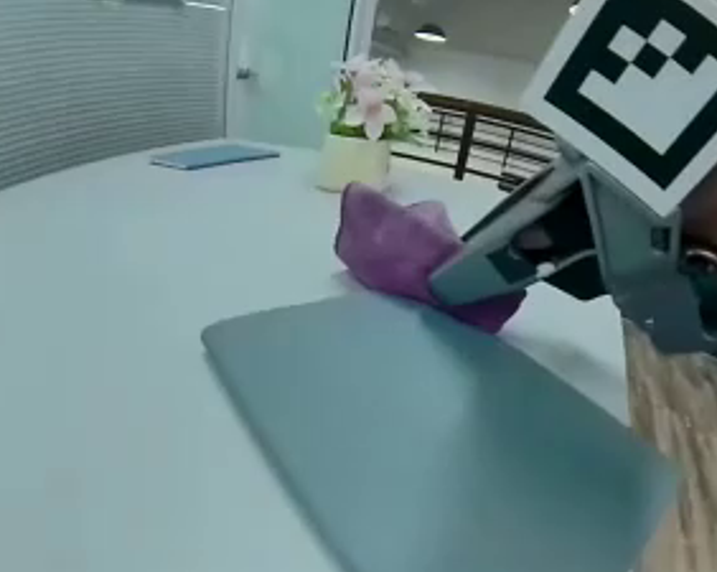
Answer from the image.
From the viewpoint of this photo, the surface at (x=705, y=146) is 0.089 meters away.
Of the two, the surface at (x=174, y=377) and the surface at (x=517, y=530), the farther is the surface at (x=174, y=377).
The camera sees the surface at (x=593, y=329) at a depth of 0.268 meters.
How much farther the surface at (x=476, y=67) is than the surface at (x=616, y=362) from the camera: 4.588 meters.
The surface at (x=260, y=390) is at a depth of 0.173 meters.
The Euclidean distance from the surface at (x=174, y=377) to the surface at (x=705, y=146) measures 0.238 meters.
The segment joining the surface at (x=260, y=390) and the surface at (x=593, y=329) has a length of 0.250 meters.
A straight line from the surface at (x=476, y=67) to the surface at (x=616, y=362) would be 5.612 meters long.
